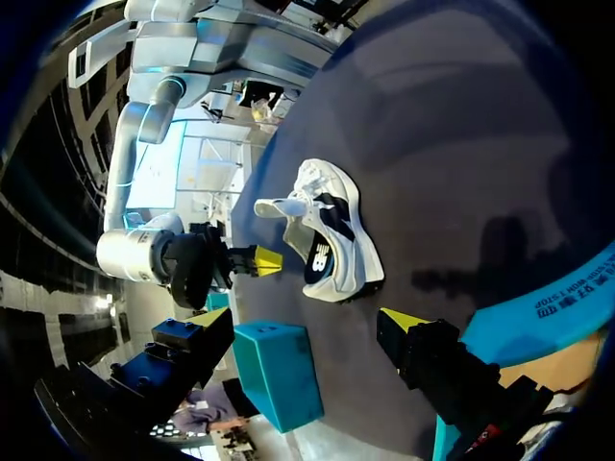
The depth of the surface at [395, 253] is 11 inches.
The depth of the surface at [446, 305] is 8 inches.
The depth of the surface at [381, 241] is 12 inches.
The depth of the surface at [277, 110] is 81 inches.
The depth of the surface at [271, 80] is 29 inches.
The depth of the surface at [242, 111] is 103 inches.
